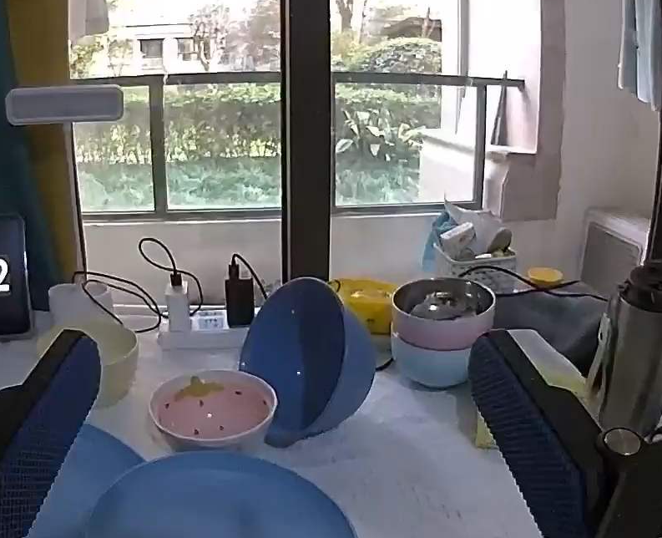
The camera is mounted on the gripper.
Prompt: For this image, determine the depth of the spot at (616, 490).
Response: approx. 71 millimeters

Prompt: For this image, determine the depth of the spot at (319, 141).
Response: approx. 766 millimeters

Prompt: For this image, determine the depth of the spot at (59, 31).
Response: approx. 548 millimeters

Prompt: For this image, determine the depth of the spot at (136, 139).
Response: approx. 2032 millimeters

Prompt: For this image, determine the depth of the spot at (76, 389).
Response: approx. 102 millimeters

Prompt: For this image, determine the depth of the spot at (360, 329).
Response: approx. 472 millimeters

